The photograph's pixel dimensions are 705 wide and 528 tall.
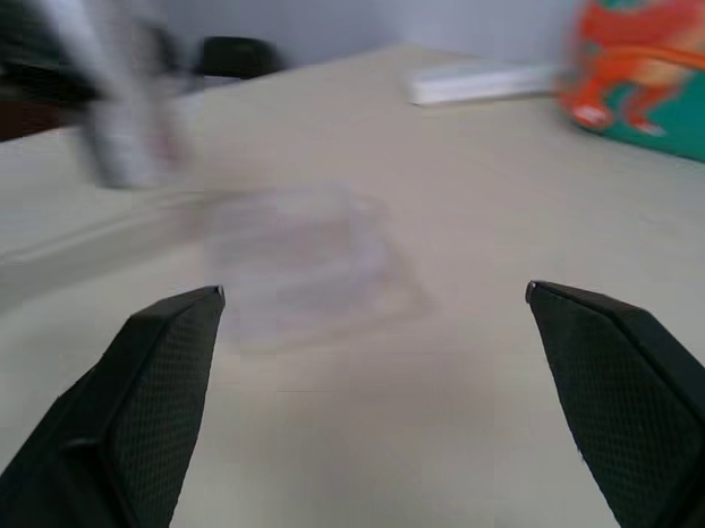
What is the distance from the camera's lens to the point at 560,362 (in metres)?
0.089

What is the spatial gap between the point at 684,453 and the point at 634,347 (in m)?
0.015

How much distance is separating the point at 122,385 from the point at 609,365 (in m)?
0.074

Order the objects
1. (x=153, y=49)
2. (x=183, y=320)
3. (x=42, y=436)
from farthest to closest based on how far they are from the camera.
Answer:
(x=153, y=49) > (x=183, y=320) > (x=42, y=436)

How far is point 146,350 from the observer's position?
2.57 inches

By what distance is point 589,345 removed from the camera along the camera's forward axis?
0.079 metres

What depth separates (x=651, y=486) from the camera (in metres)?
0.064

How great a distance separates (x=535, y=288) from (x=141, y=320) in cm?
8.0

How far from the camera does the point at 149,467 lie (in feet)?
0.207

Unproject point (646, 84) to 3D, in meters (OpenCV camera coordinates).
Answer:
(0.289, -0.177, 0.441)

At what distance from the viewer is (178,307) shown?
7.8 cm

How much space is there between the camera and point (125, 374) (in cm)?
6.1

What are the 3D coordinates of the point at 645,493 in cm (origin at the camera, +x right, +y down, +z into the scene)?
(4.2, 3.3, 6.5)

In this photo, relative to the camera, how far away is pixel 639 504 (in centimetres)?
6.6

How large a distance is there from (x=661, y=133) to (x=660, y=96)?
34 millimetres

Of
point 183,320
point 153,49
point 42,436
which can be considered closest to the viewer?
point 42,436

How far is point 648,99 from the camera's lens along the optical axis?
17.36 inches

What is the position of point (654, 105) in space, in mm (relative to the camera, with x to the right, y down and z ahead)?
(295, -155, 439)

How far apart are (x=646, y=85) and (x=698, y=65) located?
0.043 meters

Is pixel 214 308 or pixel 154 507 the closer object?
pixel 154 507

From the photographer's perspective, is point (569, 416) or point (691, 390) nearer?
point (691, 390)
